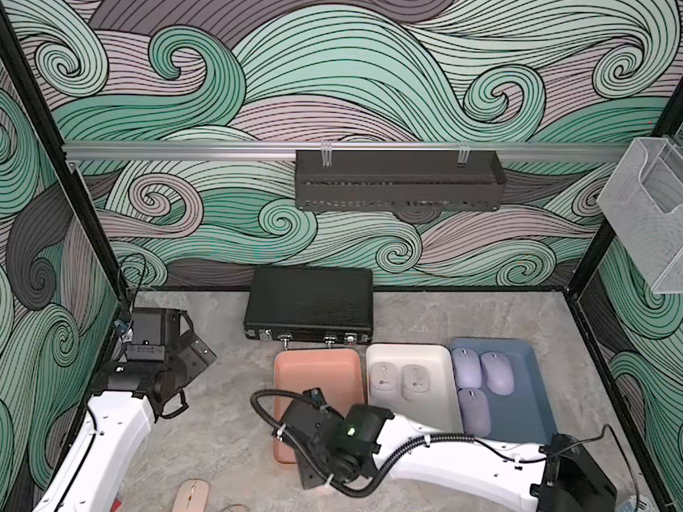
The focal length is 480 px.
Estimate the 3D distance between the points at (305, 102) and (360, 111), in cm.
10.9
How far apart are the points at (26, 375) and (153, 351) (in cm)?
44.4
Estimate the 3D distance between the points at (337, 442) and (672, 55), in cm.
90.9
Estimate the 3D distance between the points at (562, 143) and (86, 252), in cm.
107.2
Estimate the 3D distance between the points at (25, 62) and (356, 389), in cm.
87.1
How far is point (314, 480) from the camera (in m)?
0.72
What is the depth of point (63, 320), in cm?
102.0
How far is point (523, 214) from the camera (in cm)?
111.7
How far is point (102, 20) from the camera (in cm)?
81.1
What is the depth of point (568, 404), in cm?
102.4
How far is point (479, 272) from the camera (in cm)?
124.9
